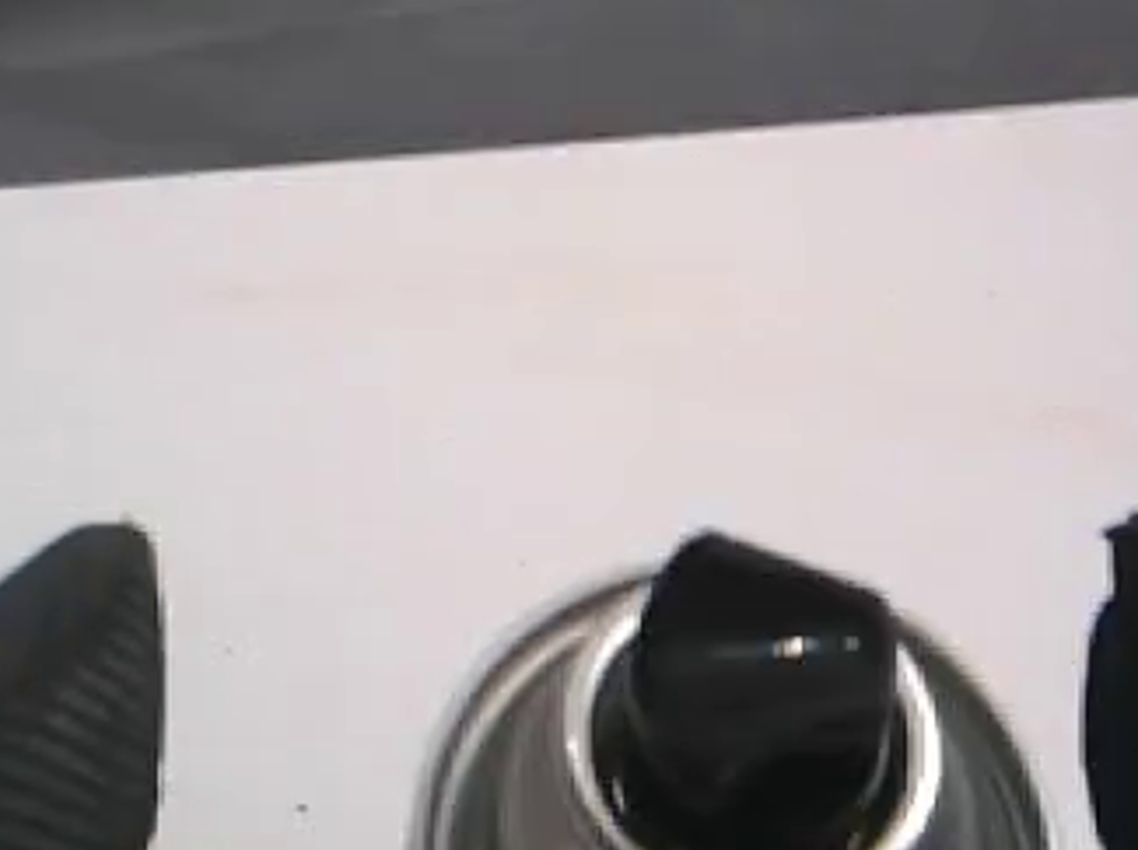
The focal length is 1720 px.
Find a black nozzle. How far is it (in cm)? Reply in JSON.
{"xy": [751, 715], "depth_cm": 13.7}
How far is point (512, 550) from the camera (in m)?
0.340
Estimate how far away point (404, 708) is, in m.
0.315
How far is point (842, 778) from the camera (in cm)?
13.9
